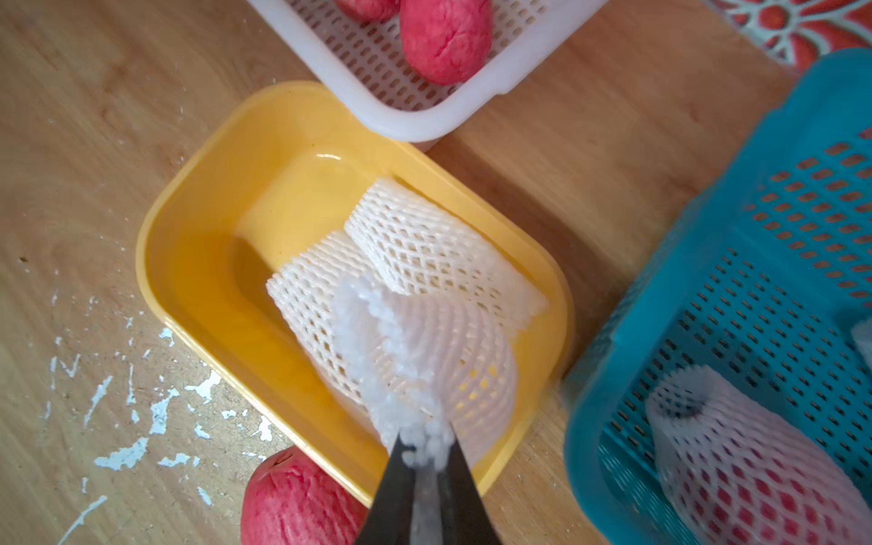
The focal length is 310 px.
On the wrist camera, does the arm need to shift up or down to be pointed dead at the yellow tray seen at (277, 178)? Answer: Up.
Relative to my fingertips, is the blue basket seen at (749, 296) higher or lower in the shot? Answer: Higher.
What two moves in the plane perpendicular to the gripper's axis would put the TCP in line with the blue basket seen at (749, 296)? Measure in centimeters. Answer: 25.3 centimetres right, then 4.0 centimetres down.
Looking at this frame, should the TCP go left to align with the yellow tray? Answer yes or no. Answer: Yes.
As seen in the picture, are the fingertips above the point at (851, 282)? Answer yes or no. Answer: No.
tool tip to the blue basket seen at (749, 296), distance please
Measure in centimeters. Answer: Approximately 29.4 centimetres.
